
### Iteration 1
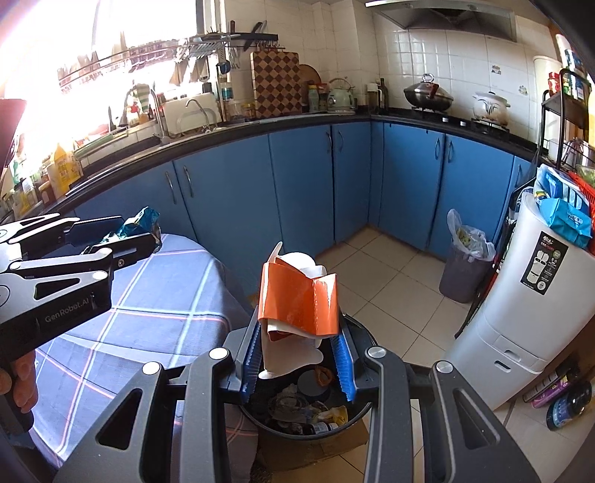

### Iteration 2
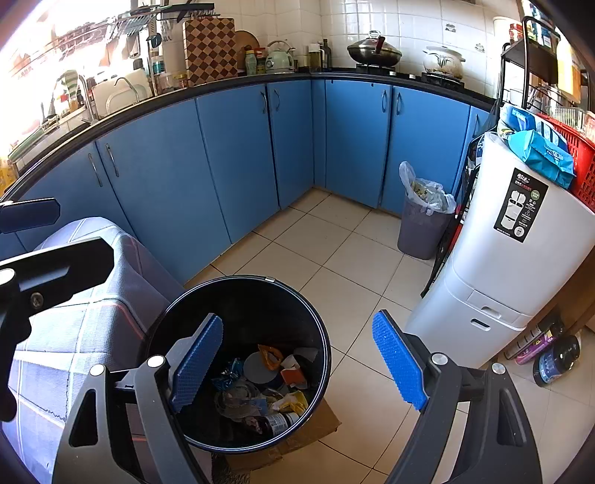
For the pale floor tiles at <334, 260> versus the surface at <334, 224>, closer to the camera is the pale floor tiles at <334, 260>.
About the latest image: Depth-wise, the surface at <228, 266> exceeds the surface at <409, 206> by 14.1 cm.
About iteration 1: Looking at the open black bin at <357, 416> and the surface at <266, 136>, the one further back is the surface at <266, 136>.
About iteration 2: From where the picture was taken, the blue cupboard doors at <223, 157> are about 82.3 cm away.
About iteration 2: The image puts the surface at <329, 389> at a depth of 62.9 cm.
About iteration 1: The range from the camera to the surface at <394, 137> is 106.4 cm.
